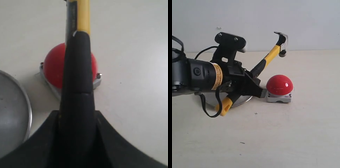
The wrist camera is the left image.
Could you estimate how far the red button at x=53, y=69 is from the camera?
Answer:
25.6 centimeters
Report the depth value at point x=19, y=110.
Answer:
26.5 centimeters
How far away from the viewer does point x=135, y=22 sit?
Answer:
41.9 centimeters
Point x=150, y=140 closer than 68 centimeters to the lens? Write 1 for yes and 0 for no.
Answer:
1
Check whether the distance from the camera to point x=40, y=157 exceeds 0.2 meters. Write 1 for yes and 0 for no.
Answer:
0
